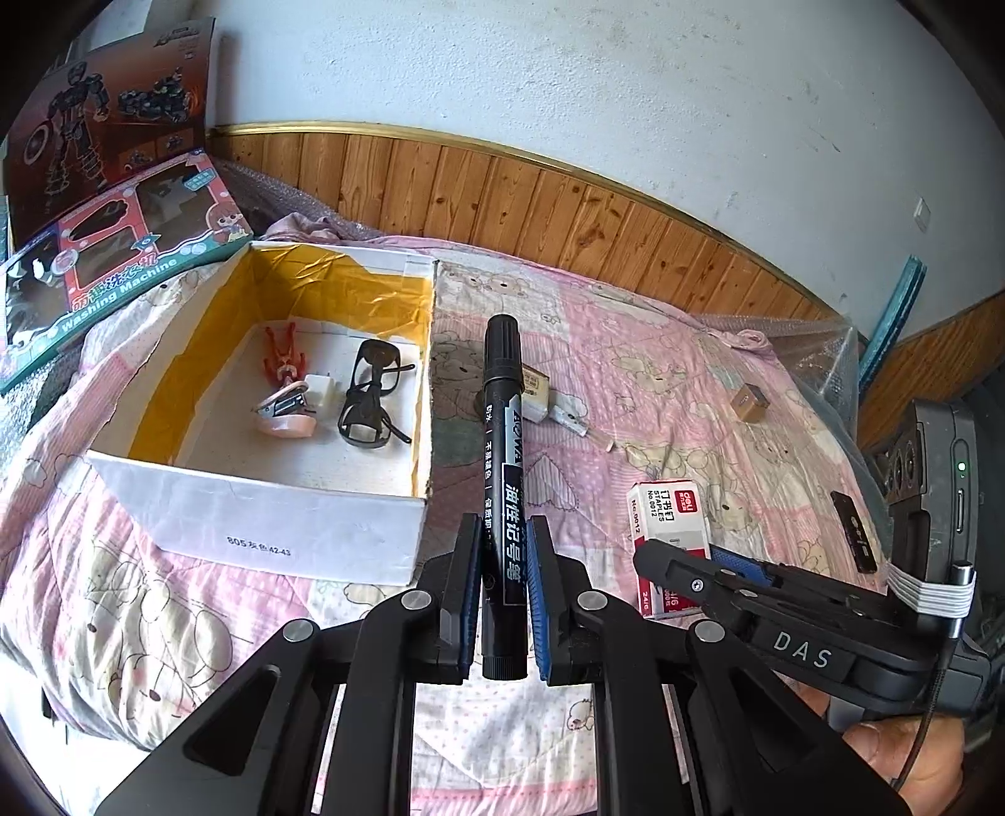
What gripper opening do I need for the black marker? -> Somewhere near 1.2 centimeters.
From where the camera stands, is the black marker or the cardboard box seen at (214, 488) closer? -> That's the black marker.
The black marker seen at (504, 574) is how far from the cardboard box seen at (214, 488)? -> Looks like 16.1 centimeters.
